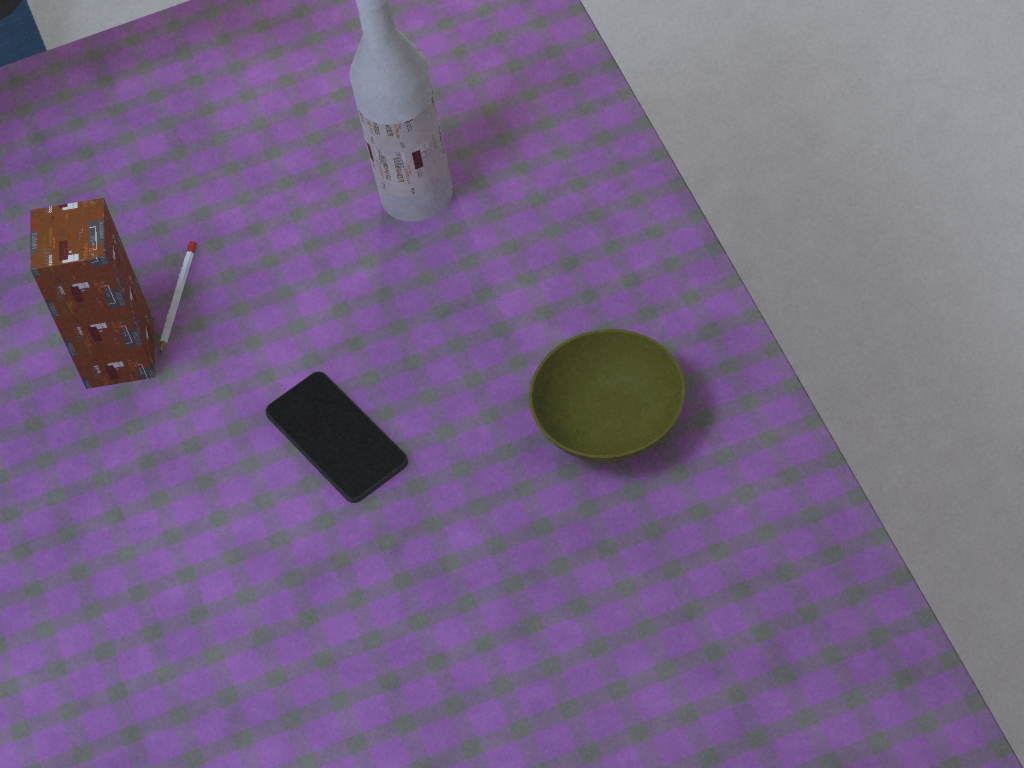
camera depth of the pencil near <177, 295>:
7.5 feet
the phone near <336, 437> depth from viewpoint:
7.1 feet
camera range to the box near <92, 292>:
7.0 feet
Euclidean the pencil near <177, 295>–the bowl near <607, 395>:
1.5 feet
